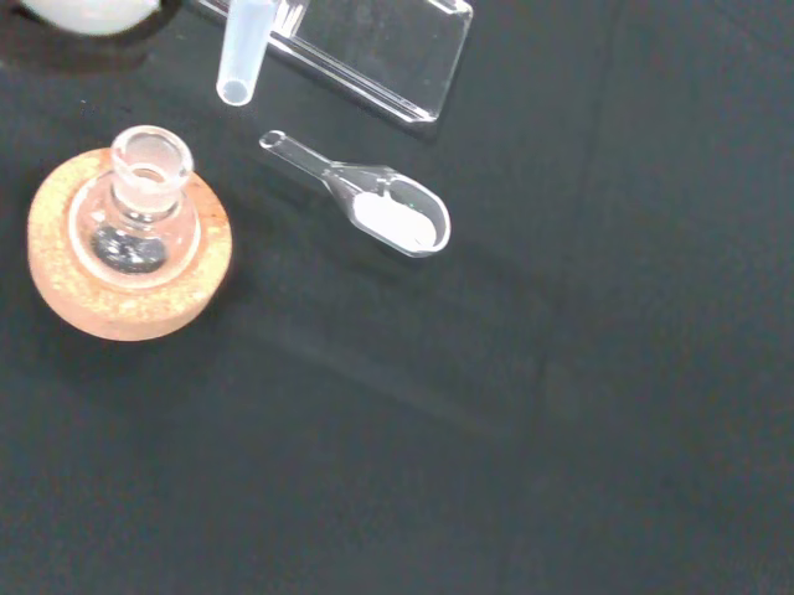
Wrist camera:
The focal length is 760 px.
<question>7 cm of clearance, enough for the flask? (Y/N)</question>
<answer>Y</answer>
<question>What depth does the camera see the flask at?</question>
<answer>Maybe 30.7 cm.</answer>
